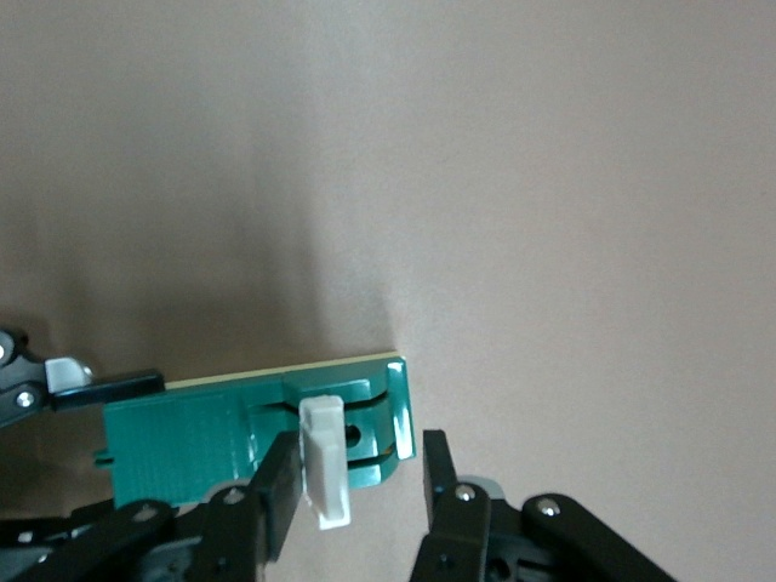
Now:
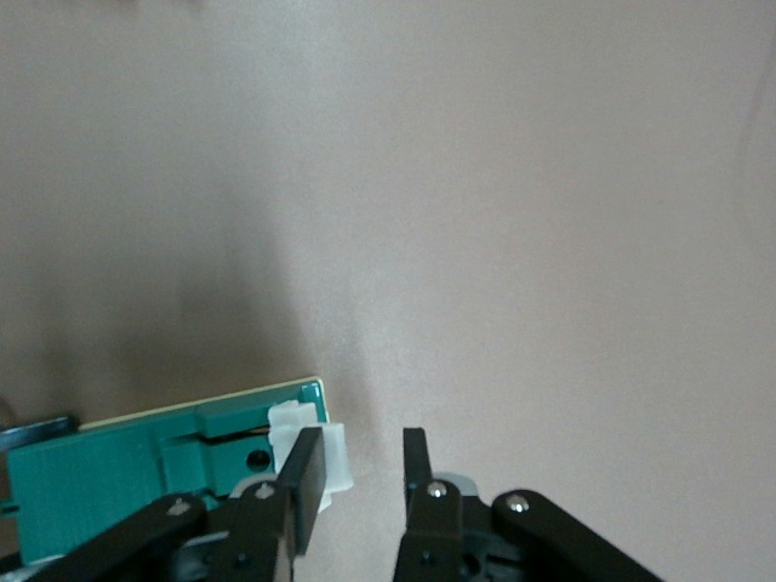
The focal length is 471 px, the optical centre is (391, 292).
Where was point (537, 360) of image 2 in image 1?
[618, 353]
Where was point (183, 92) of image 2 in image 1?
[277, 45]
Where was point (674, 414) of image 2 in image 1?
[754, 419]
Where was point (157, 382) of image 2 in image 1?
[238, 346]
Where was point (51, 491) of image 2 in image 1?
[143, 447]
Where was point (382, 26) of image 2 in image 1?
out of view
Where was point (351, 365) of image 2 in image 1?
[430, 343]
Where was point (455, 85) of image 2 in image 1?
[559, 53]
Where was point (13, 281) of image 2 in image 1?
[104, 234]
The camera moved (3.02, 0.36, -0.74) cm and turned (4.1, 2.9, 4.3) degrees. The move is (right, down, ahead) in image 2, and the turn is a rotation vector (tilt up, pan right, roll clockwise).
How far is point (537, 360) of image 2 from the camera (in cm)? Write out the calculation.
Match in image 1: (618, 353)
Lens distortion: small
Corrected for the turn = (618, 353) rotated by (-4.1, -2.9, -4.3) degrees = (597, 370)
Parallax in x = 597 - 537 = 60 px
Pixels from centre = 597 - 391 = 206 px
Depth = (focal length * move right - pixels from centre * move ahead) / parallax = (471 * 3.02 - 206 * (-0.74)) / 60 = (1422.42 - (-152.44)) / 60 = 1574.86 / 60 = 26.2 cm
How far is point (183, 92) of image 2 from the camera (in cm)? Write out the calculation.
Match in image 1: (277, 45)
Lens distortion: small
Corrected for the turn = (277, 45) rotated by (-4.1, -2.9, -4.3) degrees = (239, 93)
Parallax in x = 239 - 183 = 56 px
Pixels from centre = 239 - 391 = -152 px
Depth = (focal length * move right - pixels from centre * move ahead) / parallax = (471 * 3.02 - (-152) * (-0.74)) / 56 = (1422.42 - 112.48) / 56 = 1309.94 / 56 = 23.4 cm
